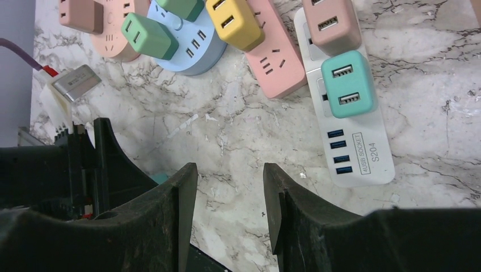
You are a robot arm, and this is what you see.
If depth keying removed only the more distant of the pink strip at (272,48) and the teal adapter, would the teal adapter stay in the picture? Yes.
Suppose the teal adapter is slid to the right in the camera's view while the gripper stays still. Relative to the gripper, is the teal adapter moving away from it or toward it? Away from it.
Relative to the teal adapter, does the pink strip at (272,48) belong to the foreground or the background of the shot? The background.
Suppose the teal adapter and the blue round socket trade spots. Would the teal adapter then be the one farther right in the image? No.
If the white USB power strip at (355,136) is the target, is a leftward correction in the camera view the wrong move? Yes.
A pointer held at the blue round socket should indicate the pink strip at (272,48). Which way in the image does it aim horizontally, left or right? Right.
